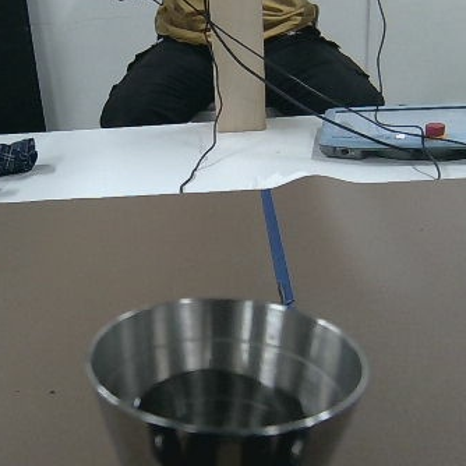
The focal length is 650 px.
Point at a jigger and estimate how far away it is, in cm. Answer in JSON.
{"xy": [228, 406], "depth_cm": 13.5}
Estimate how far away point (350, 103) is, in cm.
136.2
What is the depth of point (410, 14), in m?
2.36
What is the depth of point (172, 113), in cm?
143.5
